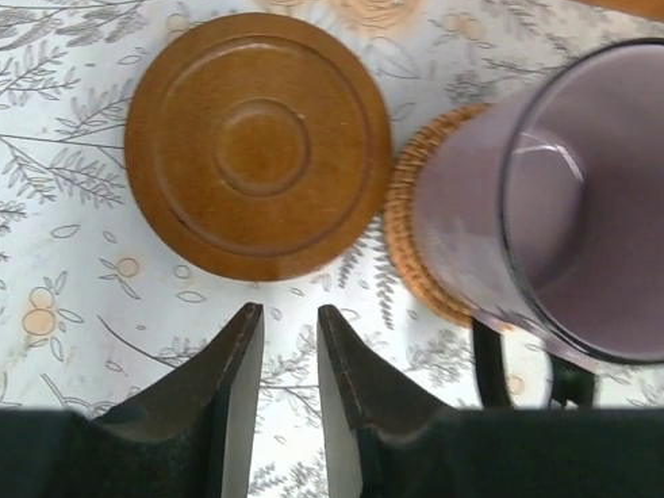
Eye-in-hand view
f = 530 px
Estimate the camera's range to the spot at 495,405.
about 7 inches

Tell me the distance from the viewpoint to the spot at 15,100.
about 8 inches

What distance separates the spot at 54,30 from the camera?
about 8 inches

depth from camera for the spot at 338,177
about 9 inches

